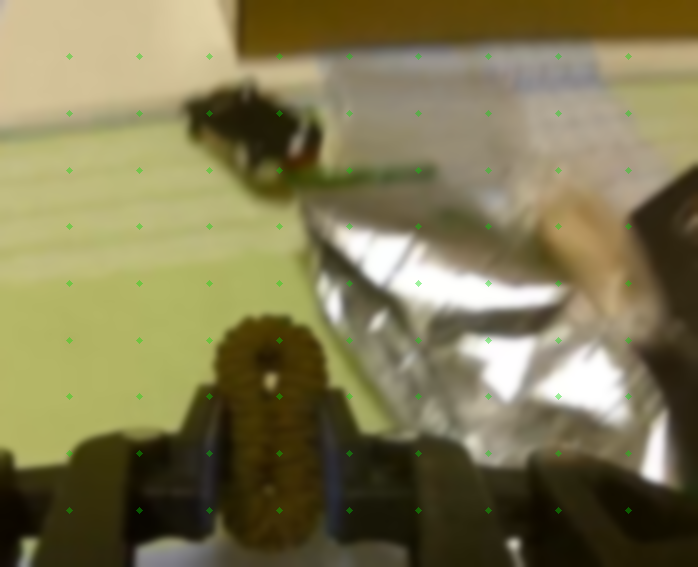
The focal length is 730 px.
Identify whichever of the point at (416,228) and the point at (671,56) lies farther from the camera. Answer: point at (671,56)
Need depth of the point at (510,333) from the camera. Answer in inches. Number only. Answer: 7.6
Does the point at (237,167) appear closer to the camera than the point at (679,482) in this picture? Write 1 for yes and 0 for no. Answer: 0
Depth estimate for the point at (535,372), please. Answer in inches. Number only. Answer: 7.4
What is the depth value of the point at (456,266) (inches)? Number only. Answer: 8.0
